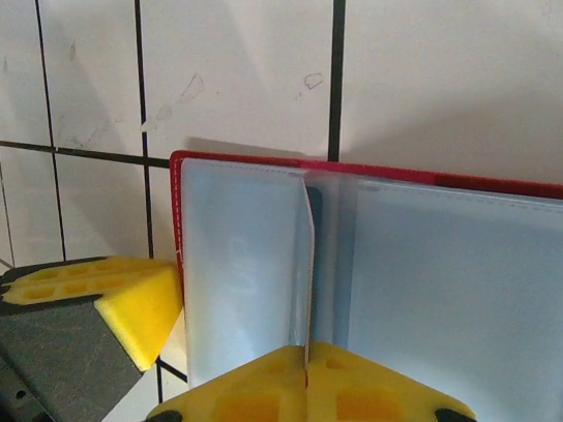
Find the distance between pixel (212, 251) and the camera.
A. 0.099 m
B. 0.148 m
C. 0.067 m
B. 0.148 m
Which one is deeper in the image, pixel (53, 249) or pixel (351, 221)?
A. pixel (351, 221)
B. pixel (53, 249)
B. pixel (53, 249)
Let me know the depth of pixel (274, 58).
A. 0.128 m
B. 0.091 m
A. 0.128 m
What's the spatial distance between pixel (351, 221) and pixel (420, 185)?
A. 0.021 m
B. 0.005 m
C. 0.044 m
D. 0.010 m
A. 0.021 m
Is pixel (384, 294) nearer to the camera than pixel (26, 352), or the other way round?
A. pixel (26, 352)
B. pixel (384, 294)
B. pixel (384, 294)
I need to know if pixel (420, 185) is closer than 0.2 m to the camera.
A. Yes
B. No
A. Yes
